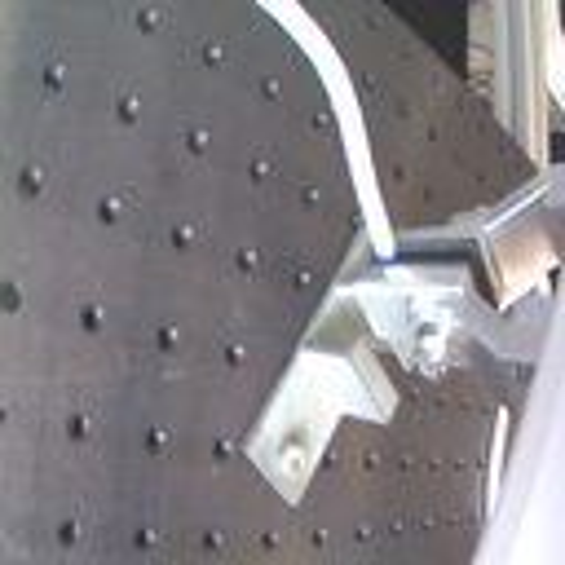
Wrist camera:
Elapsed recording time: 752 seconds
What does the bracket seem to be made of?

Silvery metal

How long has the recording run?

752 seconds

Of pixel column 121, row 205 and pixel column 359, row 244, which is a longer way from the camera?

Pixel column 359, row 244.

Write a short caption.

A white tube runs into a metal bracket assembly against a dark perforated plate.

Pixel column 372, row 483 further away than the metal bracket at pixel column 333, row 386? Write 1 for yes and 0 for no.

1

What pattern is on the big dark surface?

It has a regular grid of small round holes.

For the log: distance between the metal bracket at pixel column 333, row 386 and pixel column 434, row 390?

7.8 cm.

How far apart, point to point, are pixel column 346, row 289 and pixel column 359, row 244?

1.8 cm.

